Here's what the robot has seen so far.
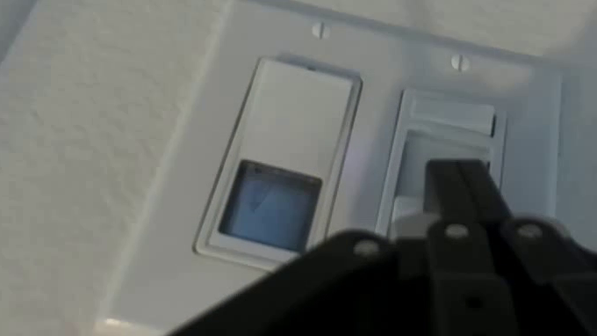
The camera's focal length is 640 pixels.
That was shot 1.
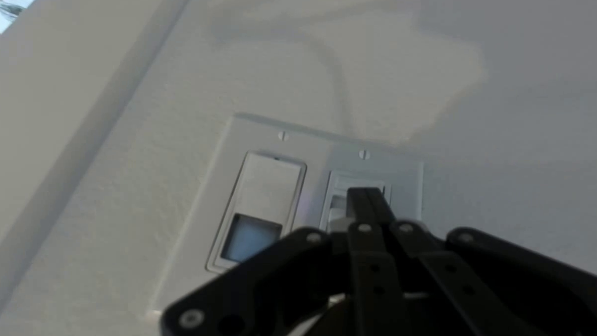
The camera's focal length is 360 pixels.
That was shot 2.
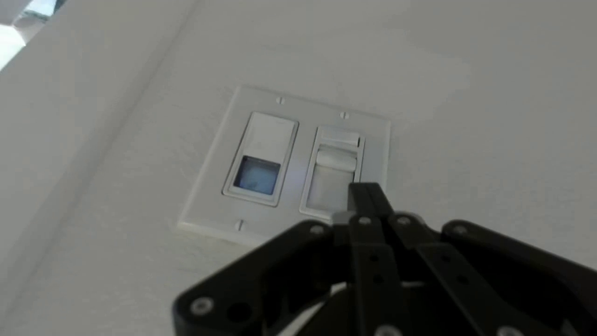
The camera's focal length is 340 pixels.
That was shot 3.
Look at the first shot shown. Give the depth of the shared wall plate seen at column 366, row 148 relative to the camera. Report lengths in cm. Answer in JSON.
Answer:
{"answer_cm": 18.9}
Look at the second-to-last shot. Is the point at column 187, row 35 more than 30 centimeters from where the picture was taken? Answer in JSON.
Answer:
{"answer": false}
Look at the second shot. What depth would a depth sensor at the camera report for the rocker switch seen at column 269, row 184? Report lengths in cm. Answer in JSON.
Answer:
{"answer_cm": 18.7}
